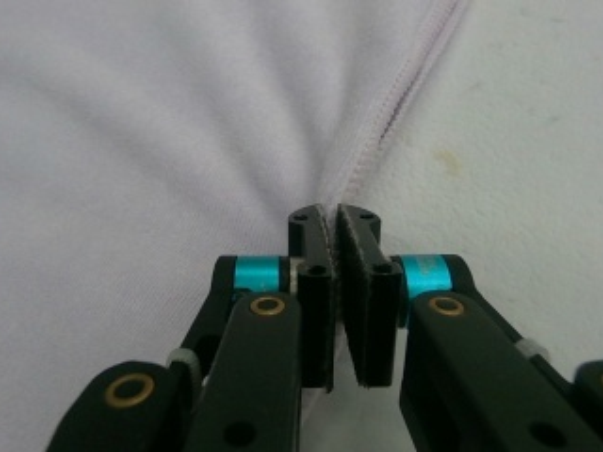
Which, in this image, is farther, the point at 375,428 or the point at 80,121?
the point at 80,121

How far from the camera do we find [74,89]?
170 millimetres

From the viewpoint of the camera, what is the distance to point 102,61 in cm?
17.6

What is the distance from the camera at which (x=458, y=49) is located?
0.153 meters

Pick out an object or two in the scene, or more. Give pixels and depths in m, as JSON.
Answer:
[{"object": "towel", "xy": [123, 170], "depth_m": 0.147}]

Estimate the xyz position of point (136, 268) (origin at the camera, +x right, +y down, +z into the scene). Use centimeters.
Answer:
(-5.2, 1.3, 12.8)

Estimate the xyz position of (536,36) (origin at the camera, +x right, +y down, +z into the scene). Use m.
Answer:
(0.086, -0.069, 0.151)

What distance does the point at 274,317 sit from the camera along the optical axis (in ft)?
0.219

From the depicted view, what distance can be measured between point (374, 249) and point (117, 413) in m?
0.054

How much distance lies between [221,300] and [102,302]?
65 mm

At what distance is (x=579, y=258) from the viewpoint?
0.372 ft

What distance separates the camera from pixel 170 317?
0.119 metres

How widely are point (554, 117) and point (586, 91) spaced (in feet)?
0.053

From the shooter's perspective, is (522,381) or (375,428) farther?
(375,428)

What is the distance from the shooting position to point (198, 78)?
16.3cm

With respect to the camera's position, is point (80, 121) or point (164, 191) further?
point (80, 121)

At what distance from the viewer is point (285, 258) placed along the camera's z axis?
8.6 centimetres

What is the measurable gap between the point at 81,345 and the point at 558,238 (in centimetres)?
14.1
